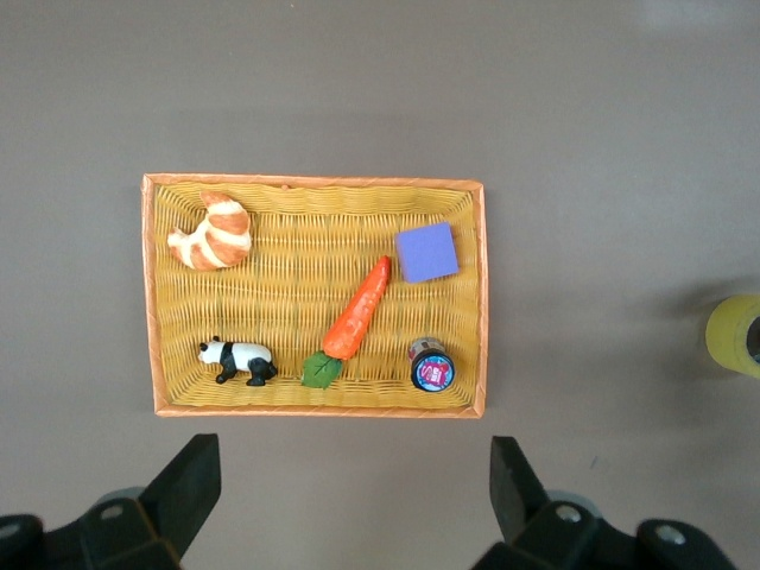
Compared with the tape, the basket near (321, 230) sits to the left in the photo.
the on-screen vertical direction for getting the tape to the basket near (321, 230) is up
